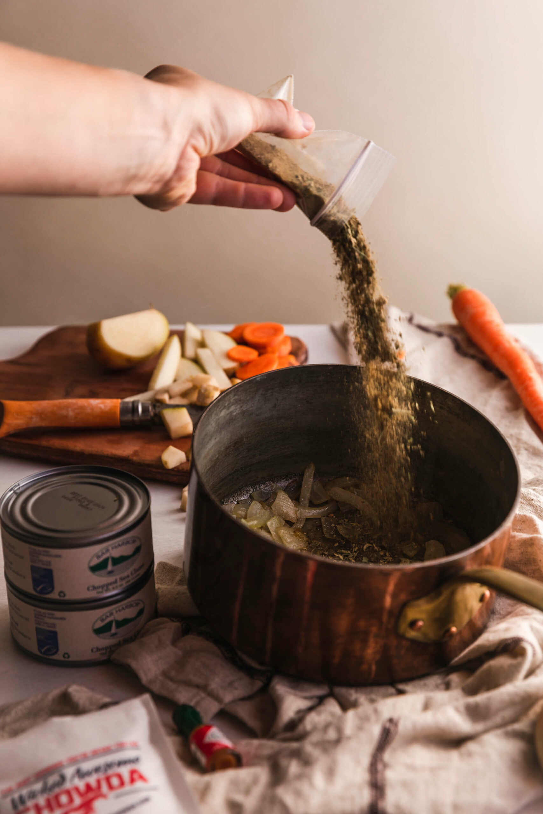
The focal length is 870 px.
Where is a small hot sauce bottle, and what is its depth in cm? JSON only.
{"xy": [205, 740], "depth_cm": 43.4}
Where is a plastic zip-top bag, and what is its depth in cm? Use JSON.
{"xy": [321, 167], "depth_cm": 58.7}
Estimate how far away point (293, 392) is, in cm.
59.5
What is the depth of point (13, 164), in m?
0.445
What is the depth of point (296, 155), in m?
0.593
